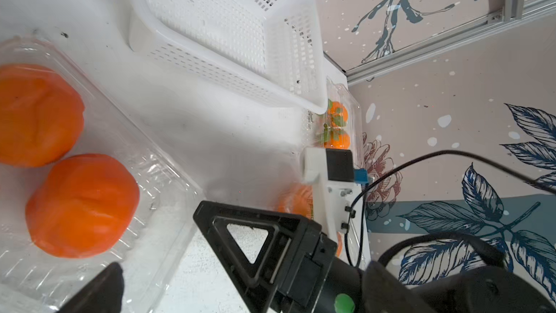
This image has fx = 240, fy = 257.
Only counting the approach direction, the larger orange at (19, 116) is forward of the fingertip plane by nine centimetres.
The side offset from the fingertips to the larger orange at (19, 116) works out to fifteen centimetres left.
